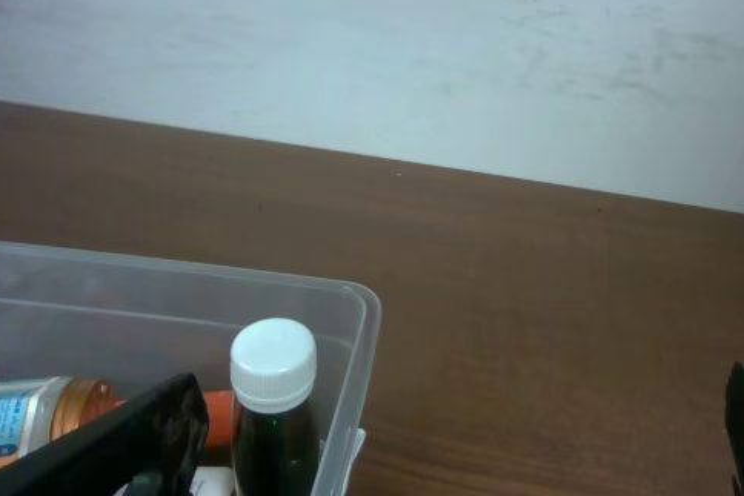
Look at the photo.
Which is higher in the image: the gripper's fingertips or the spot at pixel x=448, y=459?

the gripper's fingertips

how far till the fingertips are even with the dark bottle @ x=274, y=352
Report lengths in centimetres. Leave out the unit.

6.9

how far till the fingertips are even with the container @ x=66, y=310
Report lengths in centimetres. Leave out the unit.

14.0

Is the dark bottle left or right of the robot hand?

left

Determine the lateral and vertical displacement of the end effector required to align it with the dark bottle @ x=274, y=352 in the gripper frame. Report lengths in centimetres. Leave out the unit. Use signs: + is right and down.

-6.2, 4.6

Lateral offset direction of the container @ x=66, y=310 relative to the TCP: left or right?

left

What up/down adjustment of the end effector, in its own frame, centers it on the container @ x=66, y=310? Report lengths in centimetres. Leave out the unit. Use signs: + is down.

7.9

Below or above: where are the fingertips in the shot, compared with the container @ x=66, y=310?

below

